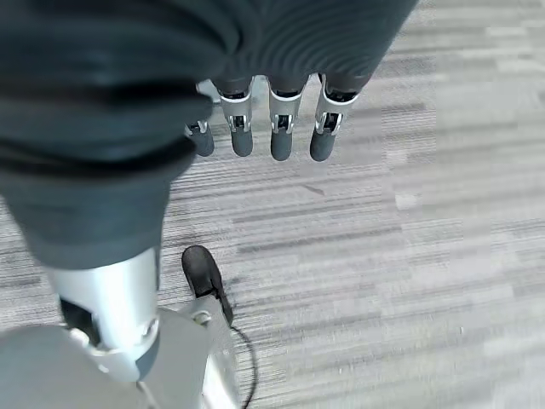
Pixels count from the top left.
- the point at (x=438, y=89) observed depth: 65.1 centimetres.
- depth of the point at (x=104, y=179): 5.1 centimetres.
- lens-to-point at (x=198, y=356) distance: 19.7 centimetres.
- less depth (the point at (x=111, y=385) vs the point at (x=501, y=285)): The point at (x=111, y=385).
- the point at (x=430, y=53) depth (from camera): 65.7 centimetres.
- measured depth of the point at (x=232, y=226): 59.2 centimetres.
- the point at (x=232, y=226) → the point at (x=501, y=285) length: 65.0 centimetres.
